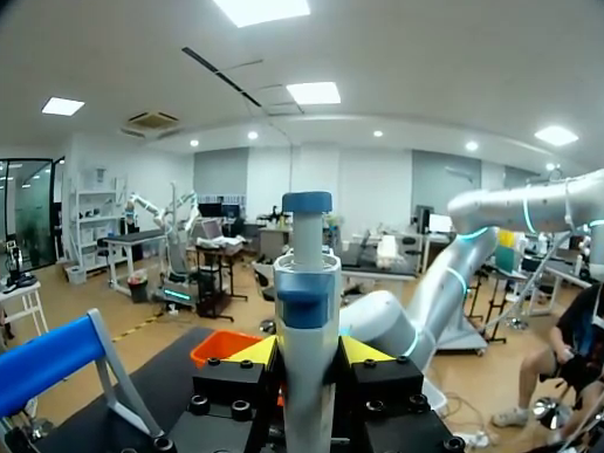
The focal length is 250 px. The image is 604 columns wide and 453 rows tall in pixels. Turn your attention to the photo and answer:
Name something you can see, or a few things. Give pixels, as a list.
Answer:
- pipette [306,297]

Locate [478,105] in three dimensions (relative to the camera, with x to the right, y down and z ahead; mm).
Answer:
(2185, -1575, 2276)

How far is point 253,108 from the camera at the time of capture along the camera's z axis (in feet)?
11.15

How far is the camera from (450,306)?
0.39 metres

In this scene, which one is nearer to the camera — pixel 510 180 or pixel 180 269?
pixel 180 269

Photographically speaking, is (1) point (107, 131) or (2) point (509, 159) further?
(2) point (509, 159)

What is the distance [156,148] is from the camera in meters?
4.67

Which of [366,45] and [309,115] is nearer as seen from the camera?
[366,45]

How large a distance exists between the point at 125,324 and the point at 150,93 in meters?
2.71

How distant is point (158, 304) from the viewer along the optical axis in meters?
2.51

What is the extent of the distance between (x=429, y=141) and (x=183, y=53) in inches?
162.53

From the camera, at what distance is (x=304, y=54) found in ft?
6.38

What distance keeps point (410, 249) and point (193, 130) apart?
4.62 meters

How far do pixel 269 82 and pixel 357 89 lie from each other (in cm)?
104.3

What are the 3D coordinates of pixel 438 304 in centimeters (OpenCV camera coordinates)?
(24.9, 13.9, 38.8)

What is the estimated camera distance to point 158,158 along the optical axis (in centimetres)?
488.6

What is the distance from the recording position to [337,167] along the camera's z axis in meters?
5.03

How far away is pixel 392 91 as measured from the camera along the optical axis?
254.9 centimetres
